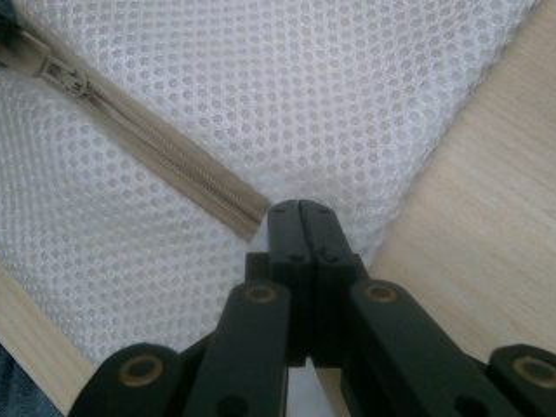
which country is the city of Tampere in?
Finland
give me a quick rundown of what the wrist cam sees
A black gripper reaches in from the bottom over a white mesh fabric item with a beige zipper. The fabric lies on a light wood-look surface, and there's a bit of blue fabric at the left edge.
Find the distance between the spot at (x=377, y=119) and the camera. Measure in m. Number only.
0.109
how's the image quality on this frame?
Soft and slightly grainy, with dim lighting
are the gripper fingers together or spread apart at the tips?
The fingertips are closed together.
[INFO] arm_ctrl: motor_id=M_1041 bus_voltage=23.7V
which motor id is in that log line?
The motor id is M_1041.
